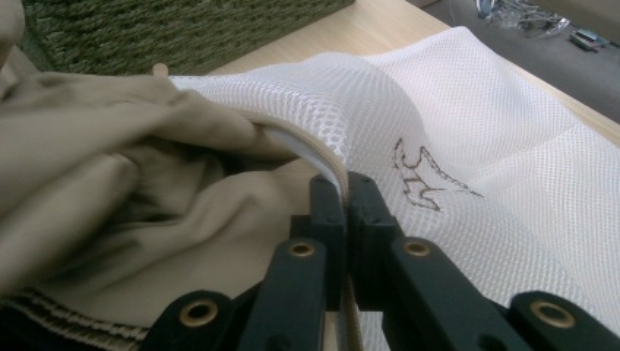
1. Estimate the distance between the camera and the surface at (x=546, y=228). Answer in cm. Number only.
25.9
2. Depth estimate for the surface at (x=474, y=300), please. Answer in cm. Number only.
5.4
3. How far into the scene is the surface at (x=436, y=72), counting from the camera (cm)? Number only.
35.8
4. Which has the larger depth value, the surface at (x=524, y=88) or the surface at (x=225, y=114)?
surface at (x=524, y=88)
5. depth from camera for the surface at (x=214, y=28)
Answer in cm. Number only.
29.6
6. Compute the depth of the surface at (x=354, y=269) in camera coordinates. Answer in cm. Number only.
8.1
7. Tell me how far it is between the surface at (x=524, y=88) and the surface at (x=546, y=228). Answer in cm. Number only.
17.8
